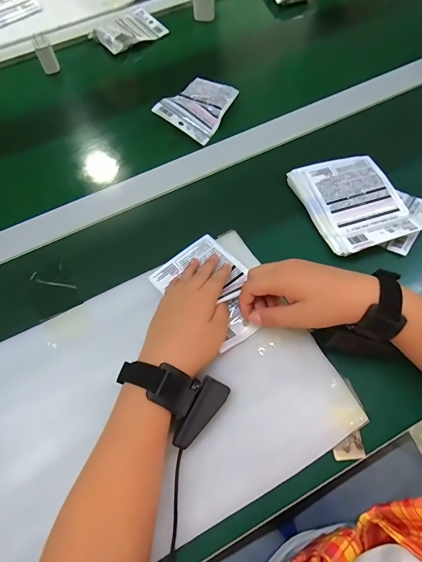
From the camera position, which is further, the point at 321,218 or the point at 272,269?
the point at 321,218

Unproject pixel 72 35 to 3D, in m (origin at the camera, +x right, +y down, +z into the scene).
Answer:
(-0.268, -0.473, 0.672)

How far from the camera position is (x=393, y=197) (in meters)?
0.460

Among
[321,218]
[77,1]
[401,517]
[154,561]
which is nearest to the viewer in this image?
[154,561]

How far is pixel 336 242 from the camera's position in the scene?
0.438 meters

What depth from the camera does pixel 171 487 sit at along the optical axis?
0.323 meters

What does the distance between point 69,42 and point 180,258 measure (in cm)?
54.0

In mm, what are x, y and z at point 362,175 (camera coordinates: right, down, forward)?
(205, -143, 474)

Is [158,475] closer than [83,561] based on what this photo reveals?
No

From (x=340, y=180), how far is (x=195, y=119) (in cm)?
25.3

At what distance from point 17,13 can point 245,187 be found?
600mm

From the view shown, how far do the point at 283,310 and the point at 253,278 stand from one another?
0.160 ft

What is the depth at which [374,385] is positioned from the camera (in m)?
0.367

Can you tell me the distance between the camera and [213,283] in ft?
1.294

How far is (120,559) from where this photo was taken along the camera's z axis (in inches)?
10.89

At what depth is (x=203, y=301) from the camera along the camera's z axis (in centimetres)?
36.7

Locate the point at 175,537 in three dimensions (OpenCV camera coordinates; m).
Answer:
(-0.032, 0.231, 0.312)

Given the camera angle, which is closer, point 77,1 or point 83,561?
point 83,561

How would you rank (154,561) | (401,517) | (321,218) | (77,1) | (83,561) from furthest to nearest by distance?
(77,1), (321,218), (401,517), (154,561), (83,561)

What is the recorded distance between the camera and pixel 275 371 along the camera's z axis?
0.369 metres

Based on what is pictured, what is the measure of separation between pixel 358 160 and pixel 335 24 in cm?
150.7

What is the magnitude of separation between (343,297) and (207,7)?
0.683 meters

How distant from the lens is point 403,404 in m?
0.361
